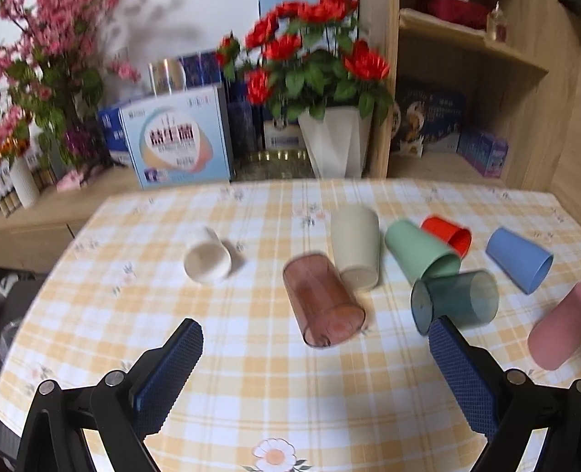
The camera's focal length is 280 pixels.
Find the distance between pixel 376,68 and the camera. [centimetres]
39.6

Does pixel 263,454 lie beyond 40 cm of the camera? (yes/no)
No.

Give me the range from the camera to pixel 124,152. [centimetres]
84.7

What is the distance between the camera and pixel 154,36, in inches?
26.9

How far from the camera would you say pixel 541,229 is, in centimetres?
42.9

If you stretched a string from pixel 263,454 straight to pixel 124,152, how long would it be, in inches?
39.1

